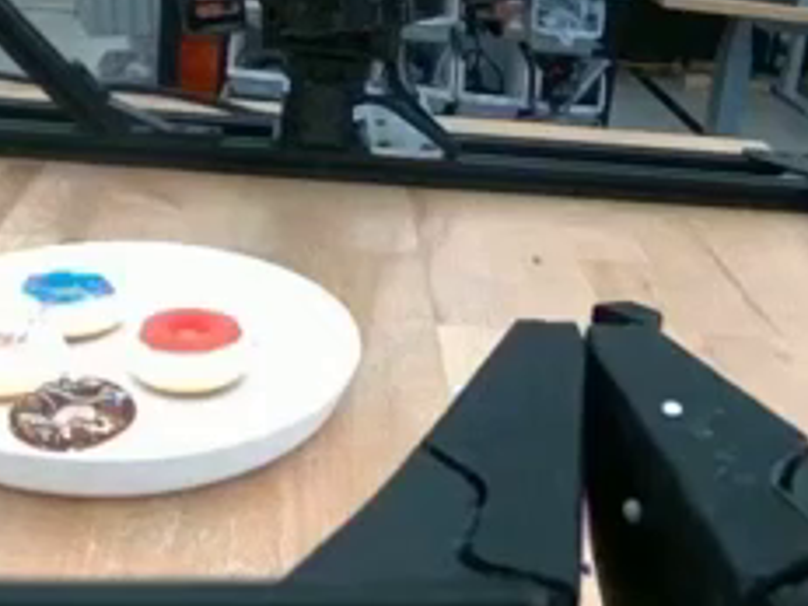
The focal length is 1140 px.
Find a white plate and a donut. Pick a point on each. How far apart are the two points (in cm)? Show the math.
White plate: pixel (201, 439), depth ≈ 40.8 cm
Donut: pixel (68, 415), depth ≈ 41.3 cm
Offset in the image plane ≈ 5.0 cm
Depth offset = 41.3 - 40.8 = 0.5 cm
Straight-line distance = sqrt(offset in the image plane^2 + depth offset^2) = sqrt(5.0^2 + 0.5^2) = 5.0 cm
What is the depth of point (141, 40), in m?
2.57
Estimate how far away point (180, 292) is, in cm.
52.0
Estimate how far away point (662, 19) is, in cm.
258.8
